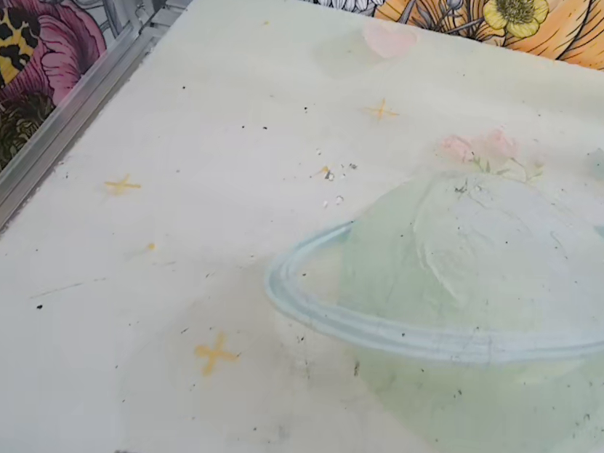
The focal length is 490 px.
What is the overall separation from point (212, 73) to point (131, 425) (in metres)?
0.26

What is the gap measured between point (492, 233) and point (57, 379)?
0.880 feet

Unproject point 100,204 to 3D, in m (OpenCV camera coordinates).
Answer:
(-0.127, -0.014, 0.350)

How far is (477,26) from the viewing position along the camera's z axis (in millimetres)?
441

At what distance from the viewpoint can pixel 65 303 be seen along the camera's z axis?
311 millimetres

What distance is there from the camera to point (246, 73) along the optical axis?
423 millimetres

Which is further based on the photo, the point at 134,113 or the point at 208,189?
the point at 134,113

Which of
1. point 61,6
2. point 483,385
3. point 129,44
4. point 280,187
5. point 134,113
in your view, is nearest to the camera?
point 483,385

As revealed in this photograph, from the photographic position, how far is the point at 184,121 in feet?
1.29

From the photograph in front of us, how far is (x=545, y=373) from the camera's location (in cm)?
27.0

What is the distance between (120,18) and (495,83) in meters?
0.36

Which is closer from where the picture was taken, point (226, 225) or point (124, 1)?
point (226, 225)

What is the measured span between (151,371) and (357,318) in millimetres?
115

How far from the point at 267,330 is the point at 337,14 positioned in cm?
30.8

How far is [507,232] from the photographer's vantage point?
0.33 metres

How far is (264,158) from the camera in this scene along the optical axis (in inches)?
14.54

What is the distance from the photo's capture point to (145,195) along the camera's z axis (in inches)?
13.89

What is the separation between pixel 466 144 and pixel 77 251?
277mm

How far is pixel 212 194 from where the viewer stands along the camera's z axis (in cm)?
35.2

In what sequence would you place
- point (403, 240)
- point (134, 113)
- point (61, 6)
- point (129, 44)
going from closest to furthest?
point (403, 240)
point (134, 113)
point (61, 6)
point (129, 44)

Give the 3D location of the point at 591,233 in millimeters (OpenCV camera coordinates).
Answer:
(207, 5, 320)

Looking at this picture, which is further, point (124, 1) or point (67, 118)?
point (124, 1)

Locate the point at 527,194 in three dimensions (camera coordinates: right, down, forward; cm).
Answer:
(16.9, -2.3, 34.2)
